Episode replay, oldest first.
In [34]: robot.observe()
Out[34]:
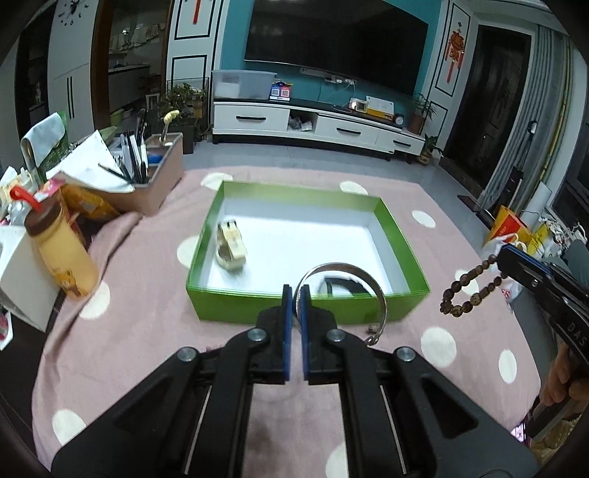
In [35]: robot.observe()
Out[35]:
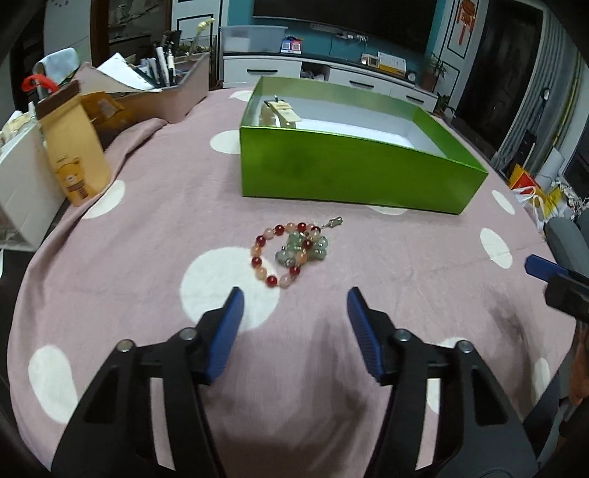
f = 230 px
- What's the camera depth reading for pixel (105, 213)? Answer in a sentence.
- The camera sees pixel (105, 213) at a depth of 6.9 inches.
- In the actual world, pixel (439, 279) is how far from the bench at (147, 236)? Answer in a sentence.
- The Euclidean distance from pixel (439, 279) to the bench at (147, 236) measures 10.4 inches.
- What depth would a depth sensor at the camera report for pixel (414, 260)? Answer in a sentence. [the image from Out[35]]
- Looking through the camera, pixel (414, 260) is about 7.4 inches away.
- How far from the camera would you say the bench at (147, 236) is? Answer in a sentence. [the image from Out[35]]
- From the look of it, the bench at (147, 236) is 6.6 inches from the camera.
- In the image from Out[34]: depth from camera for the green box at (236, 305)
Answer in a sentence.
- Seen from the camera, the green box at (236, 305) lies at a depth of 8.4 inches.
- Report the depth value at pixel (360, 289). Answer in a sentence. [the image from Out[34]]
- The camera sees pixel (360, 289) at a depth of 12.0 inches.
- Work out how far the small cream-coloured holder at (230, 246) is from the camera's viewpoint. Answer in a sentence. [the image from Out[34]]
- The z-distance from the camera to the small cream-coloured holder at (230, 246) is 10.3 inches.
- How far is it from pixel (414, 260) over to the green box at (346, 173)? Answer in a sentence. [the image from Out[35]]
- distance from pixel (414, 260) to the green box at (346, 173) is roughly 4.0 inches
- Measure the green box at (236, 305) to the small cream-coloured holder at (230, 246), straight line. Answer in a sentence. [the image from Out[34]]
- The distance of the green box at (236, 305) from the small cream-coloured holder at (230, 246) is about 3.0 inches.
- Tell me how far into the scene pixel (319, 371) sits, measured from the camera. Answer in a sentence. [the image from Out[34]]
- The depth at pixel (319, 371) is 2.5 inches.
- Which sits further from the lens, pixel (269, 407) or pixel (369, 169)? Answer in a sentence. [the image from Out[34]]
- In terms of distance to the camera, between pixel (369, 169) and pixel (269, 407) the larger belongs to pixel (369, 169).
